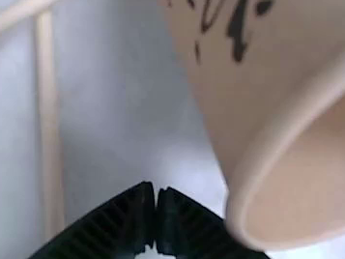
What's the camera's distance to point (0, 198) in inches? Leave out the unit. 5.2
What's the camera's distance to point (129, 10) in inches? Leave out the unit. 5.5
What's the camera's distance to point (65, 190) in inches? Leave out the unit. 5.2
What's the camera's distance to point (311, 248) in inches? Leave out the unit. 5.3
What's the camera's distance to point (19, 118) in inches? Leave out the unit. 5.3
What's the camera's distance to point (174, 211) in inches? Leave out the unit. 4.6
